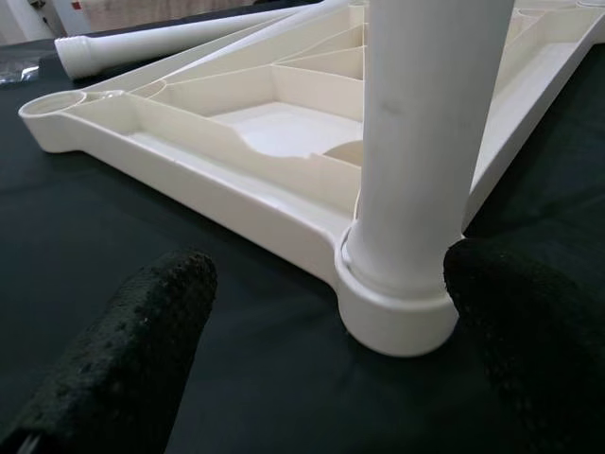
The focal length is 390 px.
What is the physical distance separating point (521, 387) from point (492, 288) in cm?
1.9

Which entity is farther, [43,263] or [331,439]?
[43,263]

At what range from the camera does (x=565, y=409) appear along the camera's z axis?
60 millimetres

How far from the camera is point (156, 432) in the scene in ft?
0.217

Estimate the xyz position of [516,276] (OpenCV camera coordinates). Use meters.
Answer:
(0.040, 0.009, 0.074)

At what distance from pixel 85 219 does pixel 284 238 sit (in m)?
0.140

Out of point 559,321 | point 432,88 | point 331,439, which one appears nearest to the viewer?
point 559,321

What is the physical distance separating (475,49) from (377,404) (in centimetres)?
11.6

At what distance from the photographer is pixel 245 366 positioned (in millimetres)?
153

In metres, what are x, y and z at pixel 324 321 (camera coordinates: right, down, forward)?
(0.007, 0.040, 0.167)

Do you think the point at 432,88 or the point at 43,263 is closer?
the point at 432,88

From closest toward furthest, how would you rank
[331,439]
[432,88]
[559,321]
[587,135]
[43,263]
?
[559,321]
[432,88]
[331,439]
[43,263]
[587,135]

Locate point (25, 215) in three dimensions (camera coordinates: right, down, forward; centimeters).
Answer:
(-17.7, -0.8, 24.2)

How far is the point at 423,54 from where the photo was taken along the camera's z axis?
84 millimetres

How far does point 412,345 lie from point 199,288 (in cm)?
8.4

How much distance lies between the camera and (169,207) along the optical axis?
0.231m

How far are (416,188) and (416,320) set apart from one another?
0.143ft

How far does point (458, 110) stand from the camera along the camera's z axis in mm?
91

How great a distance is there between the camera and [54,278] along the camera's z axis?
0.197 meters

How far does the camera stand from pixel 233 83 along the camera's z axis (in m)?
0.322

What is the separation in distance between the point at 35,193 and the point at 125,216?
83mm

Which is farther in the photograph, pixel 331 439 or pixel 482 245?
pixel 331 439

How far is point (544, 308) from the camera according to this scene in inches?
2.59
